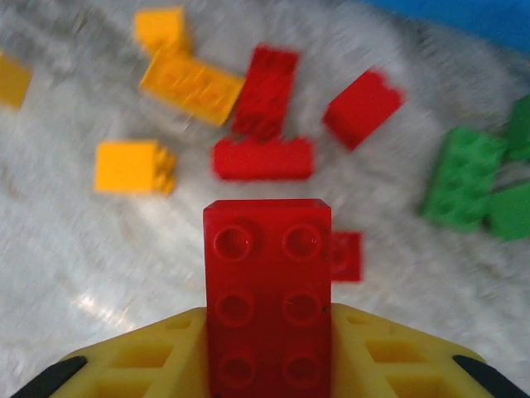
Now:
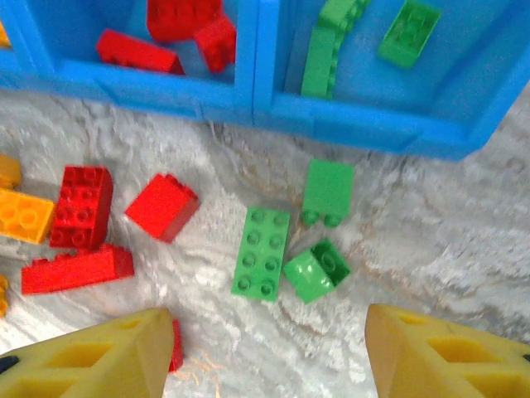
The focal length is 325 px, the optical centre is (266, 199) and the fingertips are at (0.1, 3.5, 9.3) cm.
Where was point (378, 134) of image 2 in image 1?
out of view
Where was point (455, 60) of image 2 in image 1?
out of view
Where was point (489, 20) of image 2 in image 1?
out of view
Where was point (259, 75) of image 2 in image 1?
out of view
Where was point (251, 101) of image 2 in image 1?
out of view
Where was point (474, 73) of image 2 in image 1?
out of view
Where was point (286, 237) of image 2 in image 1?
[494, 167]
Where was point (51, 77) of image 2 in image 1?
out of view
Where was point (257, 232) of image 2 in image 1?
[463, 156]
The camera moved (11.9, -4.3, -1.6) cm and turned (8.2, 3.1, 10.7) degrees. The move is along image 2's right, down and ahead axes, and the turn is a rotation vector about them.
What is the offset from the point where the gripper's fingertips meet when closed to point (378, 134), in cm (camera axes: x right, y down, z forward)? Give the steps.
In image 1: out of view, so can't triangulate
Depth ≈ 22.4 cm
Right of the camera = (x − centre x) × depth / focal length = (378 − 266) × 22.4 / 325 = 7.7 cm
Down from the camera = (y − centre y) × depth / focal length = (134 − 199) × 22.4 / 325 = -4.5 cm
Offset = (right, down, depth) − fingertips = (7.7, -4.5, 22.4) − (0.1, 3.5, 9.3) = (7.6, -8.0, 13.1) cm
Between the fingers? no
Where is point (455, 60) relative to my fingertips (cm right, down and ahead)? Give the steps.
In image 1: out of view, so can't triangulate
Depth ≈ 24.0 cm
Right of the camera ≈ 14.2 cm
Down from the camera ≈ -10.4 cm
Offset = (right, down, depth) − fingertips = (14.2, -10.4, 24.0) − (0.1, 3.5, 9.3) = (14.1, -13.9, 14.7) cm
Between the fingers? no
